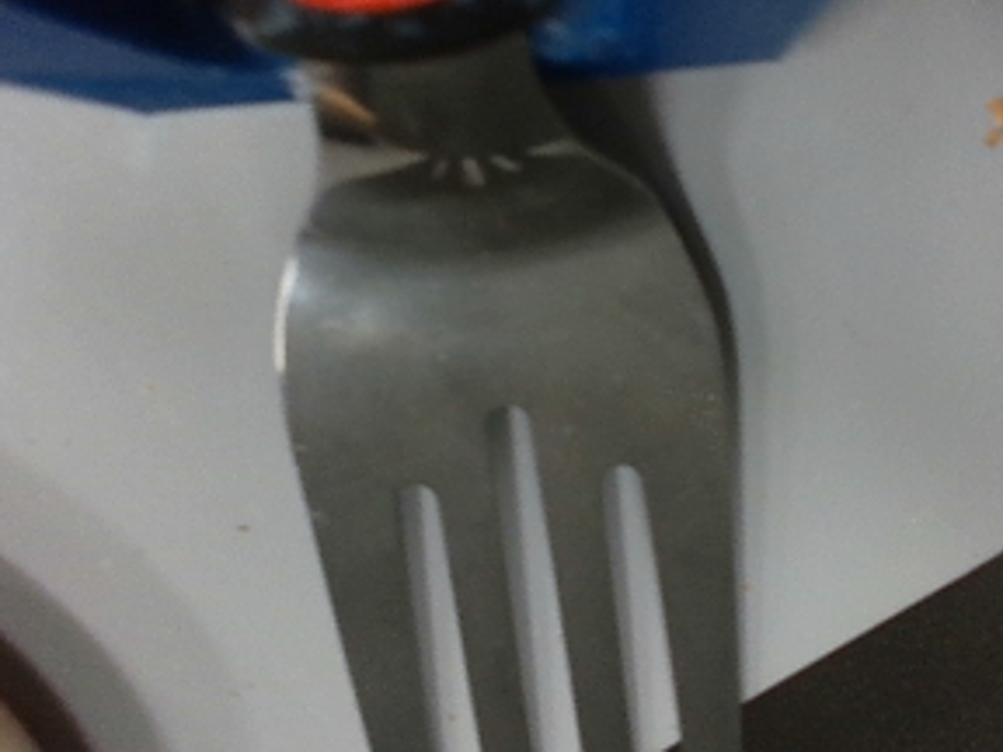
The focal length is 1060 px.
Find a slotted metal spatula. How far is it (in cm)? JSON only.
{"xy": [489, 280], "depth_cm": 9.6}
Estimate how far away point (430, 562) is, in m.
0.112
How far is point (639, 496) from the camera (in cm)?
10.9
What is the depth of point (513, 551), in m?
0.112
